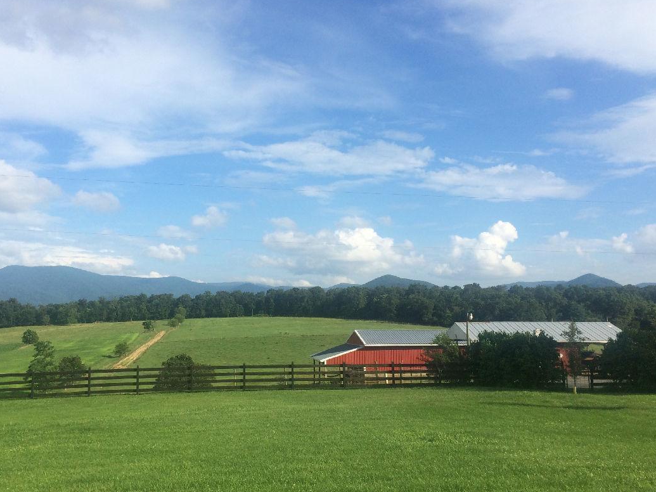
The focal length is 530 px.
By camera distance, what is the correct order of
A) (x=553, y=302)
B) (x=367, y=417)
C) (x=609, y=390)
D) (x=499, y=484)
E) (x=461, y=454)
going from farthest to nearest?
(x=553, y=302)
(x=609, y=390)
(x=367, y=417)
(x=461, y=454)
(x=499, y=484)

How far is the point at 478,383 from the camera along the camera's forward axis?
84.4 ft

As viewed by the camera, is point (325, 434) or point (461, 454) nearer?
point (461, 454)

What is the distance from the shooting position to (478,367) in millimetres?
26005

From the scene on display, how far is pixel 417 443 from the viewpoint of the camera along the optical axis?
10.1 m

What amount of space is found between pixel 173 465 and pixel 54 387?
15.9 metres

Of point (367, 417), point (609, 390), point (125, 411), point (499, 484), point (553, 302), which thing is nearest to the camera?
point (499, 484)

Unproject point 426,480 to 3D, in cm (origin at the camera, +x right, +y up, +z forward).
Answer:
(139, -331, 749)

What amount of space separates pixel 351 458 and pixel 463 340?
37.8 meters

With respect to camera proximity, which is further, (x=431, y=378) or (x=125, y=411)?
(x=431, y=378)

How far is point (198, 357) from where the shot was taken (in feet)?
194

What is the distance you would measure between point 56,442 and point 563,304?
7472 cm

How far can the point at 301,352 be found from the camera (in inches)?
2494

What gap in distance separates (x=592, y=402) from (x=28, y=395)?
2154 cm

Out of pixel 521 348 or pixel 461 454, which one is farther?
pixel 521 348

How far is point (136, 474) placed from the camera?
807 cm

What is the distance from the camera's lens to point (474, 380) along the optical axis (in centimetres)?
2585

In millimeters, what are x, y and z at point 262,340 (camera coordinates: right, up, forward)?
(-9490, -13778, 75811)

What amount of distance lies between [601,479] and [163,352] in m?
61.4

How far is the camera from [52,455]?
9.75 metres

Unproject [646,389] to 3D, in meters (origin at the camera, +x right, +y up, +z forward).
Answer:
(13.24, -6.00, 22.61)

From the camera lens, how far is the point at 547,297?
78.6m

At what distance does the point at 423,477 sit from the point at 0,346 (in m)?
85.0
